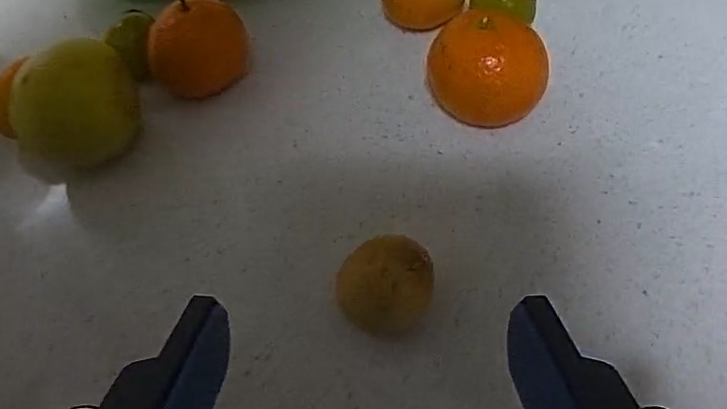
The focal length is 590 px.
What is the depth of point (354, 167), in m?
0.203
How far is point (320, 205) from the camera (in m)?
0.194
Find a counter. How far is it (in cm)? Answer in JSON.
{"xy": [693, 218], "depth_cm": 17.5}
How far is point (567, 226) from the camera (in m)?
0.179
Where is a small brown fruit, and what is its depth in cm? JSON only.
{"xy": [383, 284], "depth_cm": 15.0}
